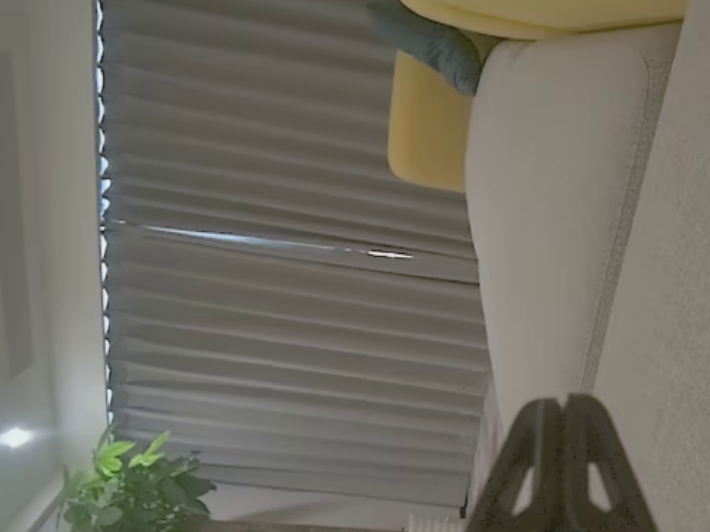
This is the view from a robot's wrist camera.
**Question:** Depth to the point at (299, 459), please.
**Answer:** 178.5 in

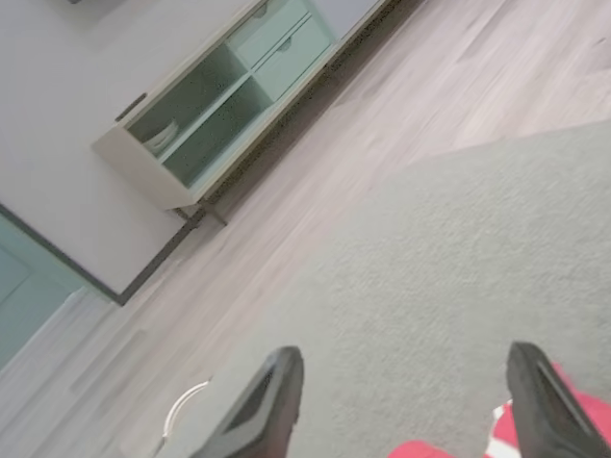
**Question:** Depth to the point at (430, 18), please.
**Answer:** 98.6 in

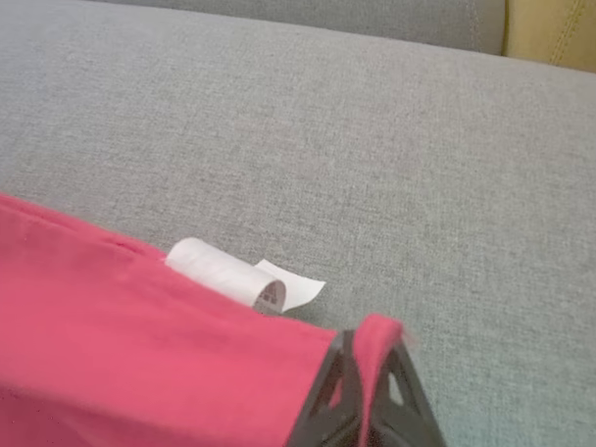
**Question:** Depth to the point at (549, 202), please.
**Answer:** 8.2 in

